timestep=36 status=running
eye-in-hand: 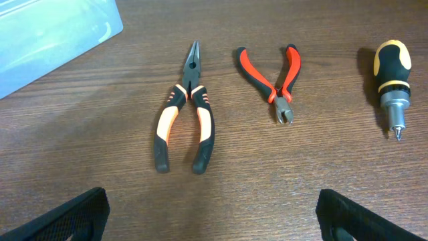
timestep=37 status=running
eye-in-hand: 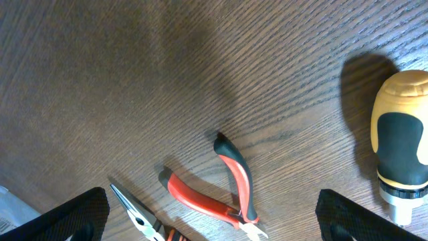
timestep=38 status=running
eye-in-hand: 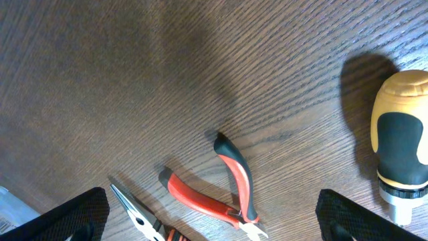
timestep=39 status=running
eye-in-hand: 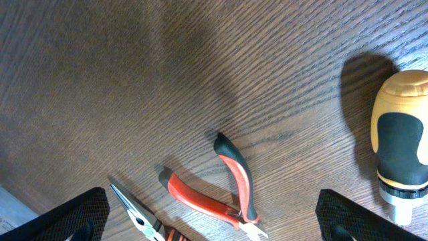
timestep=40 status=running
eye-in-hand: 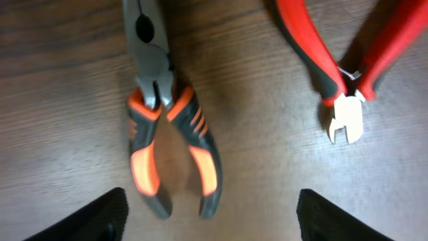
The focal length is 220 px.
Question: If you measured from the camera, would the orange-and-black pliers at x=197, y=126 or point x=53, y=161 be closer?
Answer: the orange-and-black pliers at x=197, y=126

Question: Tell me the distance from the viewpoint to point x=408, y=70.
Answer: 10.8 centimeters

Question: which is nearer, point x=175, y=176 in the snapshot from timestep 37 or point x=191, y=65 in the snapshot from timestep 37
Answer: point x=191, y=65 in the snapshot from timestep 37

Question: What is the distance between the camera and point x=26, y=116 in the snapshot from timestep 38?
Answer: 19.3 centimeters

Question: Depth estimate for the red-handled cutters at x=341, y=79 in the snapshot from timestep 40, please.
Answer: 10.0 centimeters

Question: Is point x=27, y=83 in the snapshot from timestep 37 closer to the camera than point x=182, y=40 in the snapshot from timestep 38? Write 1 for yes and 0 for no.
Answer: 0

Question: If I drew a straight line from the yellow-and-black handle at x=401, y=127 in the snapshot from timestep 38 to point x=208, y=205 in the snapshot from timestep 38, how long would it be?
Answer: 14.4 centimeters

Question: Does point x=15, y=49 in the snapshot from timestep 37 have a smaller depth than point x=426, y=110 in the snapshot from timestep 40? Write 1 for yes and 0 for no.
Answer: 0

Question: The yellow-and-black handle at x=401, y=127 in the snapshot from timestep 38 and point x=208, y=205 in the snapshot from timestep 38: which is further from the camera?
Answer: point x=208, y=205 in the snapshot from timestep 38

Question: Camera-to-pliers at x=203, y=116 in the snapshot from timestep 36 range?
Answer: 20.4 centimeters

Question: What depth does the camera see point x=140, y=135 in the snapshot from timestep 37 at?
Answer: 17.6 centimeters

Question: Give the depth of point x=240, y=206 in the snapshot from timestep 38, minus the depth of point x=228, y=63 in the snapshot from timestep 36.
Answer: -7.2 centimeters

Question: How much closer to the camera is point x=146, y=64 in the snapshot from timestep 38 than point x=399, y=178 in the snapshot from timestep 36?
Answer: 4.0 centimeters

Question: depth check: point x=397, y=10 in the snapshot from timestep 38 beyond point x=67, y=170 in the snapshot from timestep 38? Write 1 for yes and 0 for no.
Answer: 0

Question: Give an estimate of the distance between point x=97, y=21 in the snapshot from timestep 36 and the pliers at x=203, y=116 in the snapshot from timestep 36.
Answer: 18.2 centimeters

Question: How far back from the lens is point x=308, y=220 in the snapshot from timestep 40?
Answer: 8.4 centimeters

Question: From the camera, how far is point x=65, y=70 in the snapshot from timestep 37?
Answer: 16.3 centimeters

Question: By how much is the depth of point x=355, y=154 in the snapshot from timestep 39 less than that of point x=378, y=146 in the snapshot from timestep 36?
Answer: 5.7 centimeters

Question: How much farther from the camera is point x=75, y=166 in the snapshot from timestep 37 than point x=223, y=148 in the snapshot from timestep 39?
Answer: 5.5 centimeters

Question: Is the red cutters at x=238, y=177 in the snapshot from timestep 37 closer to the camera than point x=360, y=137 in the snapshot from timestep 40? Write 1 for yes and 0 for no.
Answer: 0

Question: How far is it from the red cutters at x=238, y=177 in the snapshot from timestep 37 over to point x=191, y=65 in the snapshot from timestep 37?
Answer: 8.6 centimeters

